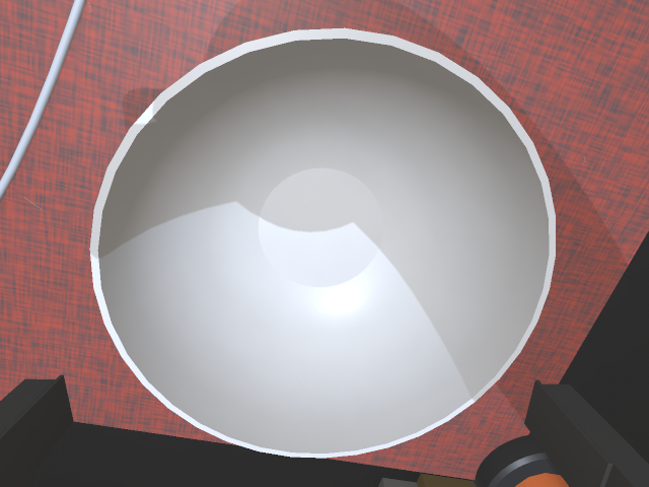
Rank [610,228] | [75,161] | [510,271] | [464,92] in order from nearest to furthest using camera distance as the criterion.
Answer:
[464,92] → [510,271] → [75,161] → [610,228]

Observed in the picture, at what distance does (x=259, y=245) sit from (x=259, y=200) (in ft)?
0.094

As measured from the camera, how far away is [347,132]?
0.198 m

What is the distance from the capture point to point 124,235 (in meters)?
0.158

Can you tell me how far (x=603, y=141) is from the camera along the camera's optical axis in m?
0.225

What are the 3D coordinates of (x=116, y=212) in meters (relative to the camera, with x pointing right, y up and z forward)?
(-0.084, 0.012, 0.147)

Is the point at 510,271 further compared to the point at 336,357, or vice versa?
the point at 336,357

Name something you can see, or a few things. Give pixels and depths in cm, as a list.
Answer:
- bowl [322, 242]: 23.1 cm

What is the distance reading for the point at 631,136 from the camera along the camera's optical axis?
225mm

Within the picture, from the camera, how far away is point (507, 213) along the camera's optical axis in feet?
0.570

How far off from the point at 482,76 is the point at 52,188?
0.839 ft

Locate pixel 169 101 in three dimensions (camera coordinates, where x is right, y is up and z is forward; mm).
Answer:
(-54, 50, 128)

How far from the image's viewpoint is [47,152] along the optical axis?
206 mm

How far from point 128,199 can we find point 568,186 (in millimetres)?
251

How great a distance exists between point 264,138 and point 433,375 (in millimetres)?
159

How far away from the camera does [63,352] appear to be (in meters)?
0.250

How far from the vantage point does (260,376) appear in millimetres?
212
